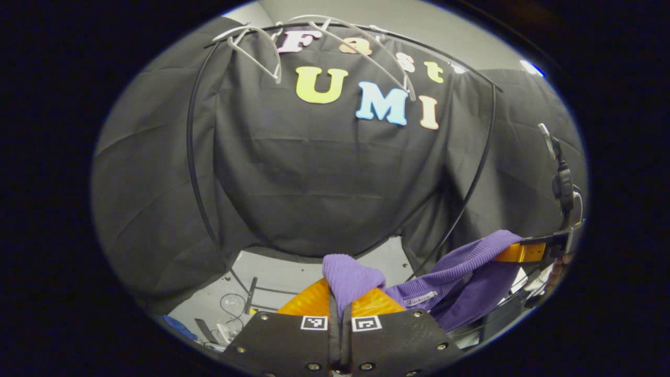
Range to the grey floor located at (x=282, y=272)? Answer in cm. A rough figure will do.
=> 90 cm
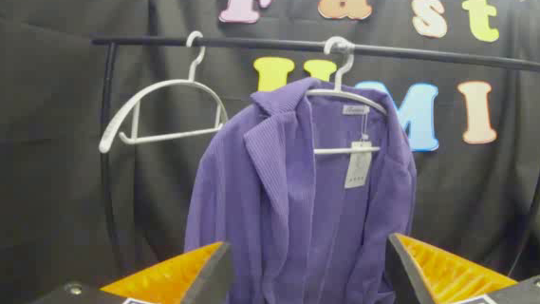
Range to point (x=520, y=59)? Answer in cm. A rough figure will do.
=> 103 cm
